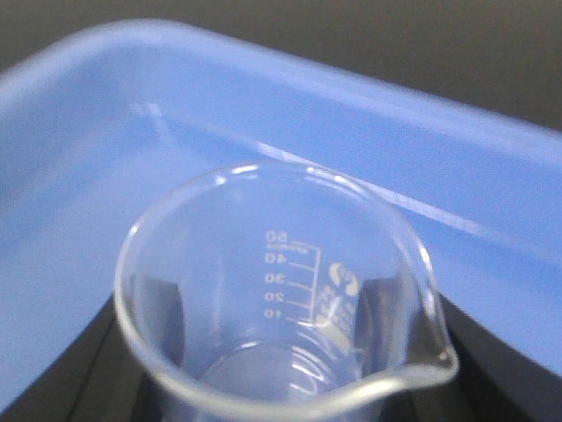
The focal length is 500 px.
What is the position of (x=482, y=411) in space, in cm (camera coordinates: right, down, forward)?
(3.0, 3.0, 7.7)

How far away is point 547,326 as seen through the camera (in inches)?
6.07

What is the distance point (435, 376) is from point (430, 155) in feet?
0.330

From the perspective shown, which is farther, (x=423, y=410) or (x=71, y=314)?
(x=71, y=314)

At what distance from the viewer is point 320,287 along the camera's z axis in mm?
124

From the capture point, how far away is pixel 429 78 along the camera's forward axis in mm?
261

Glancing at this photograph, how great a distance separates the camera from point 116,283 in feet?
0.297

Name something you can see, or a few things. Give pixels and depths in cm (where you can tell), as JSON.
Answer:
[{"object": "blue tray", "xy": [40, 180], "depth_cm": 18.7}, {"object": "small clear beaker", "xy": [282, 292]}]

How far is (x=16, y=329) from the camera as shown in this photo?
15.2 cm

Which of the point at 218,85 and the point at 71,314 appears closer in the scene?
the point at 71,314

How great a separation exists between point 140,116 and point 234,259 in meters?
0.114

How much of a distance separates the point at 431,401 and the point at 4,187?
15.9 centimetres

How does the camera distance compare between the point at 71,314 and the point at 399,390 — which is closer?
the point at 399,390

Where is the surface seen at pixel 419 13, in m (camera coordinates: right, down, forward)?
(0.086, -0.122, 0.306)

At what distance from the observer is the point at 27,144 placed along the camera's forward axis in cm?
17.8

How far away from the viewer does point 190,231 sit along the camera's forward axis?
0.114 metres

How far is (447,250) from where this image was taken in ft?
0.572

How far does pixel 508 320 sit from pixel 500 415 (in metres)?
0.092
